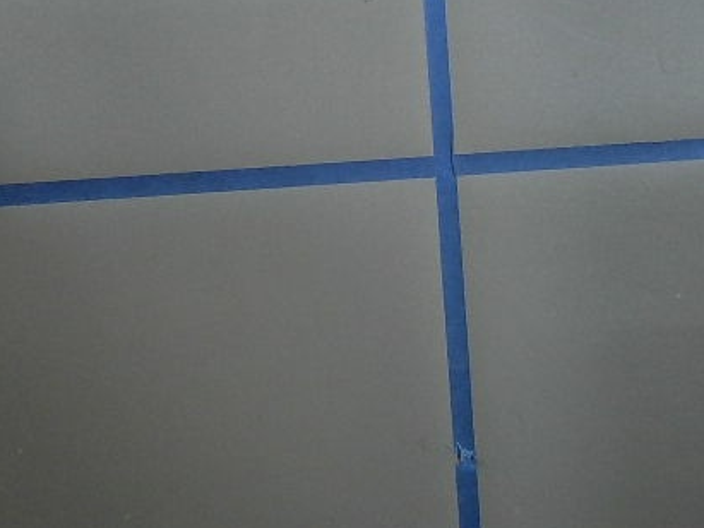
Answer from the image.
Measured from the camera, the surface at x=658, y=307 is 36.8 cm away.
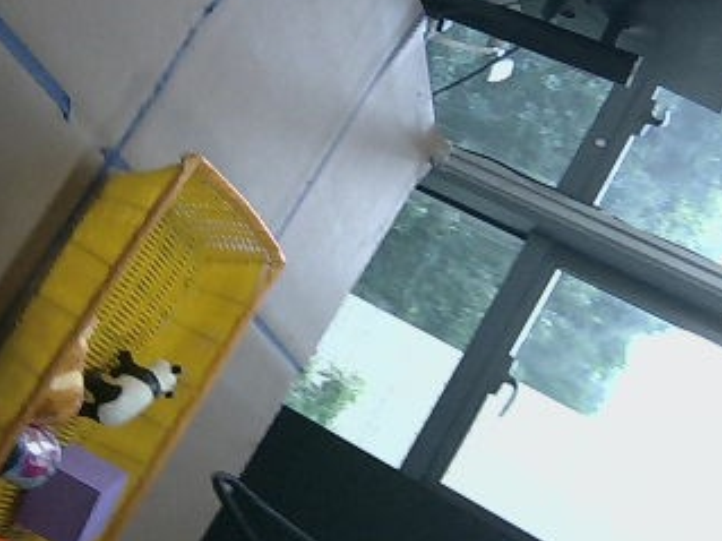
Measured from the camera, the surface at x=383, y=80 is 124.6 cm away.
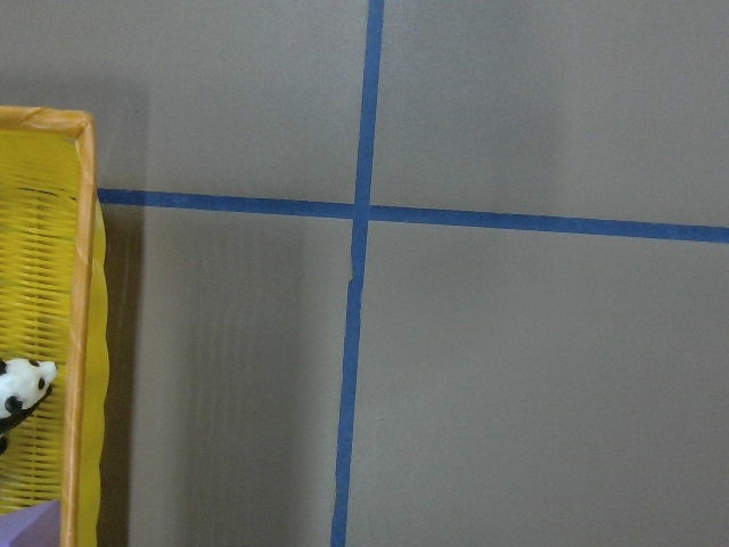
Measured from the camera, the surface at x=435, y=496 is 35.2 cm away.
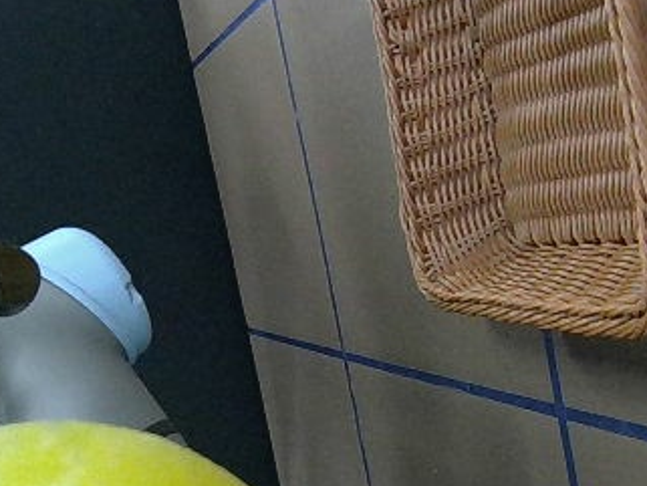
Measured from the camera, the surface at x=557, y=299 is 51.8 cm away.
